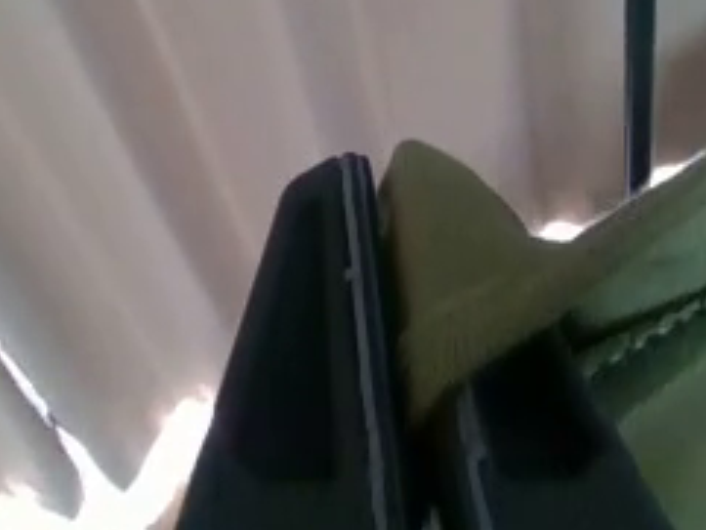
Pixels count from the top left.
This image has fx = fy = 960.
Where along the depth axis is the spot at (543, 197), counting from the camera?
It's 47.7 inches away.
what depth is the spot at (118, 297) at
The spot at (118, 297) sits about 39.9 inches away.
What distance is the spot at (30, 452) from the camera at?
It's roughly 42.9 inches from the lens.
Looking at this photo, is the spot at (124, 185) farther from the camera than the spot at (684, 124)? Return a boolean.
False
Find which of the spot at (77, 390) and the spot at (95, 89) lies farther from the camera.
My answer is the spot at (77, 390).
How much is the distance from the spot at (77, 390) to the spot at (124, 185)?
Looks like 10.8 inches.
